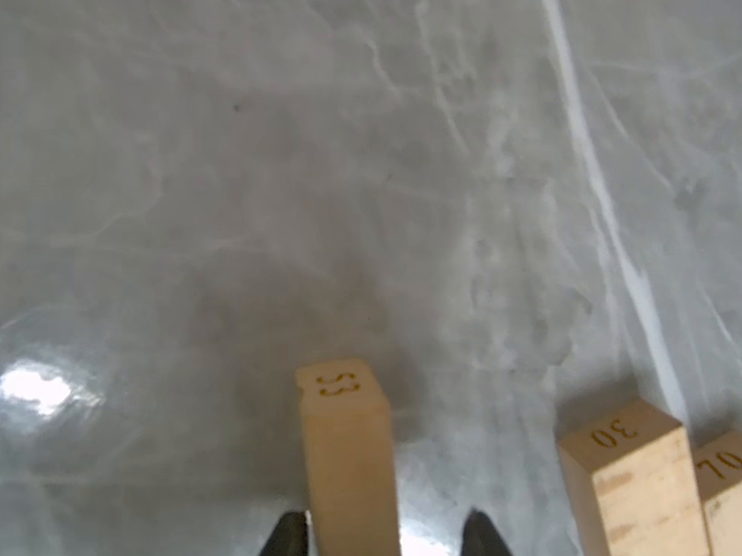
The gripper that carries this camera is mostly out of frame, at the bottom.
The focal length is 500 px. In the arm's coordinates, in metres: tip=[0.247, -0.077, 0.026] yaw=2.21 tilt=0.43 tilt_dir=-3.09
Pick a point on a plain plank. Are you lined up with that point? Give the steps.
Plain plank: at (345, 455)
Going straight down, the gripper lands at: (381, 544)
Error right in the image ≈ -0.008 m
Error up in the image ≈ 0.021 m
Image right, in the arm's axes = (cos(yaw), sin(yaw)) = (cos(2.21), sin(2.21)) = (-0.597, 0.803)
Image up, in the arm's axes = (-sin(yaw), cos(yaw)) = (-0.803, -0.597)
Move = error right · image right + error up · image up = -0.008 · (-0.597, 0.803) + 0.021 · (-0.803, -0.597) = (-0.012, -0.019) m
Goal = tip + move = (0.247, -0.077) + (-0.012, -0.019) = (0.235, -0.096) m
Length of the move = √((-0.012)² + (-0.019)²) = 0.022 m
Lined up (within 0.02 m)? 0.022 ≥ 0.02, so no
